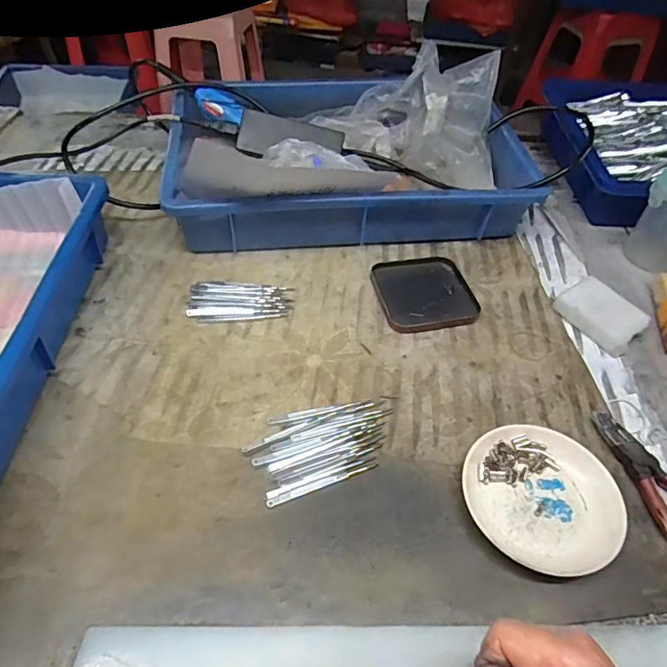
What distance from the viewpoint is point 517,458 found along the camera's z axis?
414mm

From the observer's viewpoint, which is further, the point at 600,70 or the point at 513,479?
the point at 600,70

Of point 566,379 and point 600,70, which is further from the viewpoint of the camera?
point 600,70

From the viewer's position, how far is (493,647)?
0.816 feet

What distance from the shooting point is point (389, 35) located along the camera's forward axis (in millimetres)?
2196

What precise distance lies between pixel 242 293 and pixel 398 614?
33.1 centimetres

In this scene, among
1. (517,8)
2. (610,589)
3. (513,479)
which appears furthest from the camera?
(517,8)

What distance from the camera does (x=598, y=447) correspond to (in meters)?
0.43

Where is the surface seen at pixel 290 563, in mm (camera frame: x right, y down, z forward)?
(-31, 165, 355)

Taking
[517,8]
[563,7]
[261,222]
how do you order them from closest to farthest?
[261,222], [563,7], [517,8]

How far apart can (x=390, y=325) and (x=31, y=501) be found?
34.9 centimetres

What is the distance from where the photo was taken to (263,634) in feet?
1.06

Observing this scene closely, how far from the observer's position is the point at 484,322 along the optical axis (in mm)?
525

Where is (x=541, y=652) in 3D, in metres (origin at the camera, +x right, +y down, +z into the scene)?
(0.100, 0.154, 0.238)

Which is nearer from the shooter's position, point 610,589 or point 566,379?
point 610,589

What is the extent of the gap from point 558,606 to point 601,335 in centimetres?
27.6

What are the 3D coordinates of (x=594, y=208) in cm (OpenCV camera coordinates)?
(34.4, -16.4, 64.9)

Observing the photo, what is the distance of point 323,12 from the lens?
2.12m

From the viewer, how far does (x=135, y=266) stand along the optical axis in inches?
21.73

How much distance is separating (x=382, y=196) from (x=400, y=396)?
0.732 feet

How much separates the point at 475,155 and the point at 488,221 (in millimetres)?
92

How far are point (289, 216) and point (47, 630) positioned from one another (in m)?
0.41

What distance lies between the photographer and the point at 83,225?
0.48 meters
